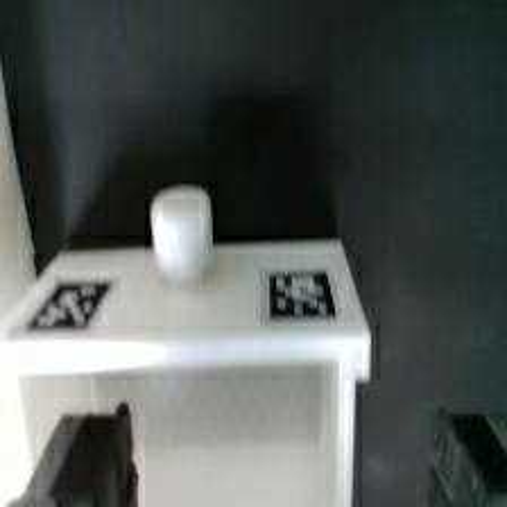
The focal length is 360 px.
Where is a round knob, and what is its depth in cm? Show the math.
Pixel: (182, 229)
Edge pixels: (152, 233), (211, 233)
Size in pixels = 211 - 152 = 59 px
Real size ≈ 1.9 cm
Distance = focal length · real size / size in pixels = 360 · 1.9 / 59 = 11.6 cm
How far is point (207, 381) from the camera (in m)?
0.157
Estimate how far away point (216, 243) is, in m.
0.145
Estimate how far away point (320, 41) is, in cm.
12.7
